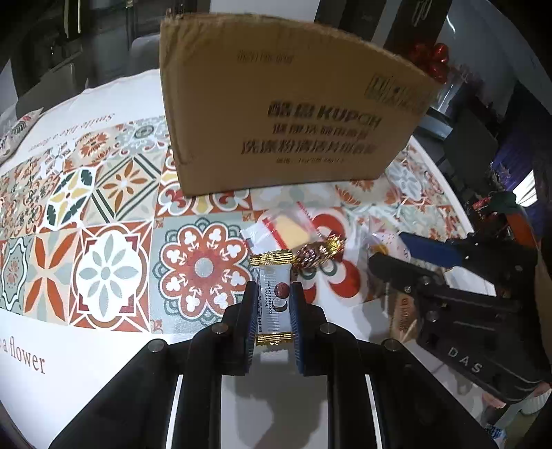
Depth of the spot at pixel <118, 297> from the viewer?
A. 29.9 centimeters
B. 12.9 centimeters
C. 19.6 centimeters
B

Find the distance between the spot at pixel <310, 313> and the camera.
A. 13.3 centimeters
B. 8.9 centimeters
B

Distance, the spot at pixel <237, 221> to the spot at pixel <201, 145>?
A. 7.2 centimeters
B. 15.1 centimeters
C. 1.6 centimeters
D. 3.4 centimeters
A

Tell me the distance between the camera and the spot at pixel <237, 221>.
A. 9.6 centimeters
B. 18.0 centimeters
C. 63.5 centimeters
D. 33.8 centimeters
B

